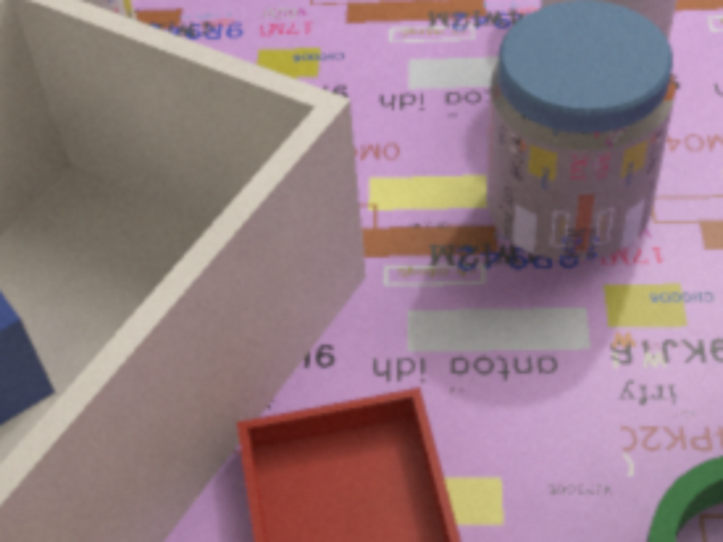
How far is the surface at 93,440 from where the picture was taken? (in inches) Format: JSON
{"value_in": 17.5}
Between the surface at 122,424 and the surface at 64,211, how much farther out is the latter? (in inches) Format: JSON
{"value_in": 7.9}
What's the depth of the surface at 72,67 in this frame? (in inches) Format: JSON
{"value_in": 24.0}
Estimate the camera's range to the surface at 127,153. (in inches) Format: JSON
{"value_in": 25.2}
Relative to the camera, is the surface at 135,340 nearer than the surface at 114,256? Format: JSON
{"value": true}
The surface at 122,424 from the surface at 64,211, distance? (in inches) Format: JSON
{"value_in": 9.1}
